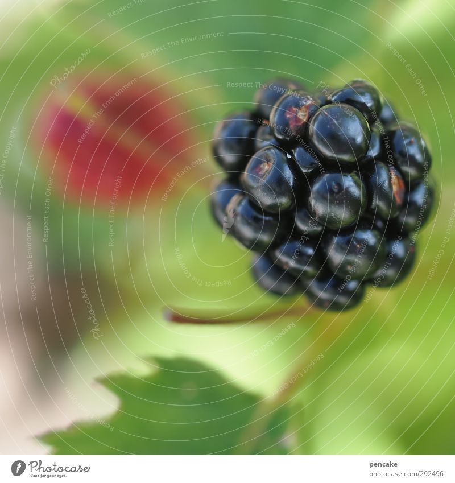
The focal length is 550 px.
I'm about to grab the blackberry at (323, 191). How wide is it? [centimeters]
1.7
